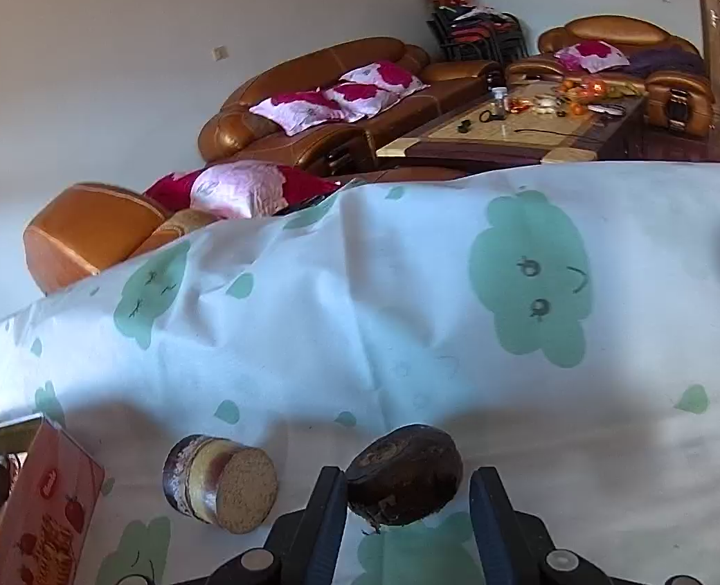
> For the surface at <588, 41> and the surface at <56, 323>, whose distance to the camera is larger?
surface at <588, 41>
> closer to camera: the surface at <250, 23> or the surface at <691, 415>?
surface at <691, 415>
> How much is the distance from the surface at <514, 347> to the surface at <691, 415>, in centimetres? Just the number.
7.3
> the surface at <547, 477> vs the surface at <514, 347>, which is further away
surface at <514, 347>
